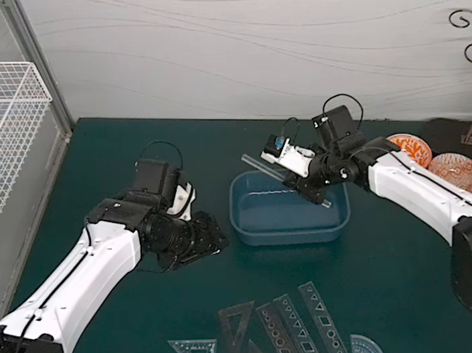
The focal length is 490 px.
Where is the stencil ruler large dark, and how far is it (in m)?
(286, 329), 0.898 m
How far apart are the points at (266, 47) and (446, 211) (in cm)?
64.0
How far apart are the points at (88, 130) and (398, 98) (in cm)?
78.7
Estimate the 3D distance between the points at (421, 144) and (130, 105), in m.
0.712
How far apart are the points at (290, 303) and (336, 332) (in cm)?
10.2
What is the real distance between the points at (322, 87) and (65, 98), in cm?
62.9
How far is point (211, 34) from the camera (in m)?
1.076
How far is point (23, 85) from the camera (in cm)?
73.4
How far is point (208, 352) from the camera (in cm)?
87.3
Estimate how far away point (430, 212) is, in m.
0.640
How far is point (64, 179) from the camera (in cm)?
114.0
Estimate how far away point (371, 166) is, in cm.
72.0
